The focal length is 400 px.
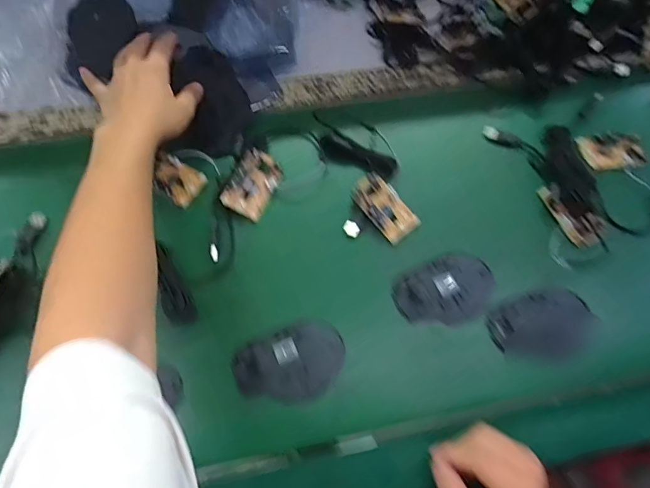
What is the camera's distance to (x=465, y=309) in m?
0.427

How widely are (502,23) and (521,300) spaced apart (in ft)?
1.333

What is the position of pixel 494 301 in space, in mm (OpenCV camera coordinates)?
(186, 62, 427)

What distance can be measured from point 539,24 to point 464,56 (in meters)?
0.132

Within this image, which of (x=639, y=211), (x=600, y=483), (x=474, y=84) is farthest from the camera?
(x=600, y=483)

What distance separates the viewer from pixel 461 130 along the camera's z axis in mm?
558

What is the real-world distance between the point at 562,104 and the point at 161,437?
1.935 feet

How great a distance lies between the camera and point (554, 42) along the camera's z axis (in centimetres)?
57.5

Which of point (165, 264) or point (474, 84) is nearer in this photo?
point (165, 264)

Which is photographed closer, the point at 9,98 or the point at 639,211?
the point at 639,211

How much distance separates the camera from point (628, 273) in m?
0.429

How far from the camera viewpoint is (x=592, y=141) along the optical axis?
1.657 feet

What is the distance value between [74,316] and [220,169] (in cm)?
27.9

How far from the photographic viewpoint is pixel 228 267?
469 millimetres

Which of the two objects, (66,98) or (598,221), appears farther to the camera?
(66,98)

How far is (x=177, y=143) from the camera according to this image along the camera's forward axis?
52.3cm

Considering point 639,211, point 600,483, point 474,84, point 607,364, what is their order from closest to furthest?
point 607,364
point 639,211
point 474,84
point 600,483

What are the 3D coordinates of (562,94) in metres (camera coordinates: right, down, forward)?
(0.330, -0.207, 0.535)

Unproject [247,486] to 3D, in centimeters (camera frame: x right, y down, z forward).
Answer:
(-6.7, 21.5, 36.7)

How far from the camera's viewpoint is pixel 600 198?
18.18 inches

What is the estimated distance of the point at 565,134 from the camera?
0.513 m

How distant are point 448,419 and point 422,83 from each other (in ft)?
1.448

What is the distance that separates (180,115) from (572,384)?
52.0 centimetres
